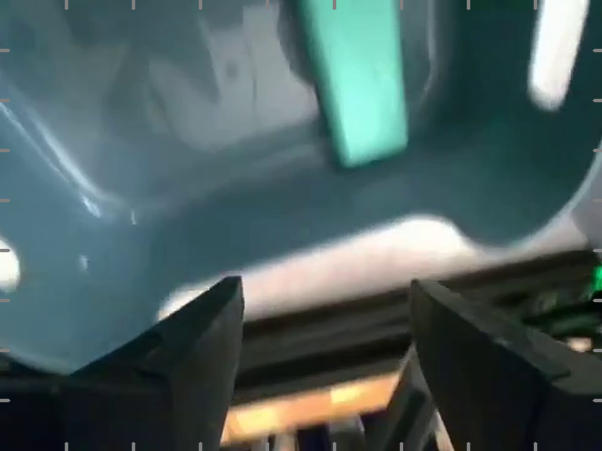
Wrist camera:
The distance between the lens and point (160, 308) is 140 mm.
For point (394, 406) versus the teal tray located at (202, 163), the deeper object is point (394, 406).
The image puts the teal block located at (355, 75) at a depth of 120 mm.
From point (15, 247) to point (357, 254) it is 141 mm.
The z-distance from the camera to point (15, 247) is 121 mm.
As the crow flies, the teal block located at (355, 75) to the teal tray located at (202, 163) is 63 mm.
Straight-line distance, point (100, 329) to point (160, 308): 20 mm.
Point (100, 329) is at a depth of 132 mm.
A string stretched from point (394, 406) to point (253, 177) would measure 114 mm.
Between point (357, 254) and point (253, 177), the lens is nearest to point (253, 177).
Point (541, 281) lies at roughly 213 mm from the camera.
